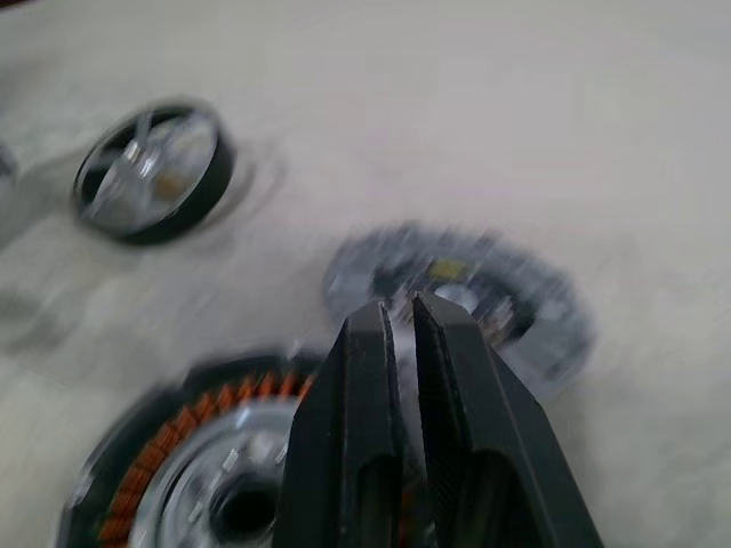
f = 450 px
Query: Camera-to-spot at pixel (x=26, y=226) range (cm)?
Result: 24.4 cm
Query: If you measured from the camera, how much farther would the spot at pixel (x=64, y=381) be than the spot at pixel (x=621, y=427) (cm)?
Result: 3.9 cm
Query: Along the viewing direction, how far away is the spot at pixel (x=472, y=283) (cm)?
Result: 16.4 cm
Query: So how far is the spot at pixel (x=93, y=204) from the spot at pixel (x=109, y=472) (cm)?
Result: 14.4 cm
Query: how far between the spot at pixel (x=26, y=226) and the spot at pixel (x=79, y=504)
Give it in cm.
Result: 19.2 cm
